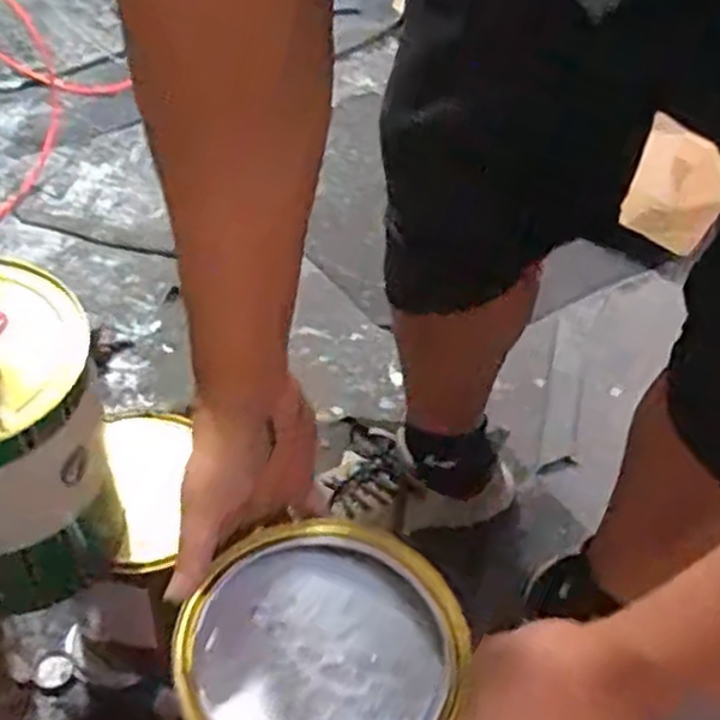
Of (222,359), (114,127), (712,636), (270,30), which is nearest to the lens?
(712,636)

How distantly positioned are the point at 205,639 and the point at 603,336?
798 millimetres

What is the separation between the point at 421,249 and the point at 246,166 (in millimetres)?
257

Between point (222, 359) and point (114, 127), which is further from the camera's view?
point (114, 127)

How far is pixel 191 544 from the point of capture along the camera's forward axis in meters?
0.433

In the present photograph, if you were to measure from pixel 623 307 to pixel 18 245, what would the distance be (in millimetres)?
838

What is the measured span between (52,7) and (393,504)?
4.564 ft

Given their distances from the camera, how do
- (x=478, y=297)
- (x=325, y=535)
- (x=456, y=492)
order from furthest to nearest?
(x=456, y=492) → (x=478, y=297) → (x=325, y=535)

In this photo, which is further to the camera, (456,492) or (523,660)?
(456,492)

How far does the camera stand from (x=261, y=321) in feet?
1.453

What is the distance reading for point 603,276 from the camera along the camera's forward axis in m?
1.139

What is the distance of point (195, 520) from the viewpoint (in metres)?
0.435

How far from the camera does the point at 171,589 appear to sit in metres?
0.424

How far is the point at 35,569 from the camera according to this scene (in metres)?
0.558

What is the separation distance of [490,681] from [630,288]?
2.704ft

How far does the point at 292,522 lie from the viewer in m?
0.511

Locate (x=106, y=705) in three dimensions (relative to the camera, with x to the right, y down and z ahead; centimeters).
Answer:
(-24.1, 32.8, 74.1)

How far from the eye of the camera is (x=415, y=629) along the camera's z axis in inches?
18.66

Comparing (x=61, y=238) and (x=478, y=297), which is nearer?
(x=478, y=297)

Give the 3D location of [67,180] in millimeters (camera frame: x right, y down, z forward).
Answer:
(-456, -280, 1281)

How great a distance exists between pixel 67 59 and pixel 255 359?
128.6cm

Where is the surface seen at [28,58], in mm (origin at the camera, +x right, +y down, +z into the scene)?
(-596, -540, 1486)

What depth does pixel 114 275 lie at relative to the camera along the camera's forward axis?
3.719ft
